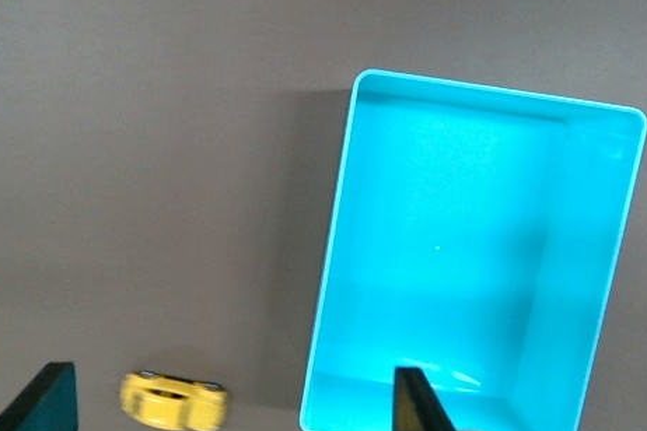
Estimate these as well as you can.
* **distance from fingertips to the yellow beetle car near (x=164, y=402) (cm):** 43.6
